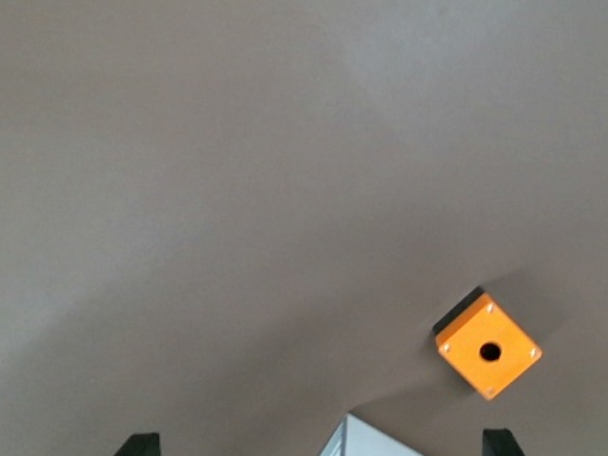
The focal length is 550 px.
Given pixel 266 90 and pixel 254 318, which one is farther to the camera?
pixel 254 318

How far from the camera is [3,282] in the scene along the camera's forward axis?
25.26 inches

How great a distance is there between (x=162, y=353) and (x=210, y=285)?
101mm

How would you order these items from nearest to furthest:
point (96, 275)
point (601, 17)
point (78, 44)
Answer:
1. point (601, 17)
2. point (78, 44)
3. point (96, 275)

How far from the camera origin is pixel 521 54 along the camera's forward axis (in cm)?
52.5

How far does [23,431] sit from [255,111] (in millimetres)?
471

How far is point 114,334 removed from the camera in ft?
2.084

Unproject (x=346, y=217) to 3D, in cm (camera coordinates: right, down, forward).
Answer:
(4.6, -1.1, 57.7)

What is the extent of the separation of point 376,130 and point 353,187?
6.4 centimetres

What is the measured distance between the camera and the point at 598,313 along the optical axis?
0.560 meters

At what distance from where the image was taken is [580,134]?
530mm

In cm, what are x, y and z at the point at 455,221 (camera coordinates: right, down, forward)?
(16.0, -0.7, 56.2)

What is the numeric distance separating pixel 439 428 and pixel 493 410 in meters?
0.064

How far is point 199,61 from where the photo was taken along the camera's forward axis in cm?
57.1

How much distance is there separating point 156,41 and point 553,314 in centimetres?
50.6

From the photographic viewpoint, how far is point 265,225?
23.25 inches

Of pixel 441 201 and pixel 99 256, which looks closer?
pixel 441 201

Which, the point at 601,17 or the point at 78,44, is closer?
the point at 601,17

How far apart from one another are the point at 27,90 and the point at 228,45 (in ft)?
0.720

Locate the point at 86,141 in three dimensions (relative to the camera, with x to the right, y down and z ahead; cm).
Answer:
(-22.8, -9.1, 60.1)

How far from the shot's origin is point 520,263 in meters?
0.561

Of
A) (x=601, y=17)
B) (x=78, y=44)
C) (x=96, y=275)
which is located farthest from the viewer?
(x=96, y=275)

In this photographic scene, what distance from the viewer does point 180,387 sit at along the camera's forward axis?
0.636 m
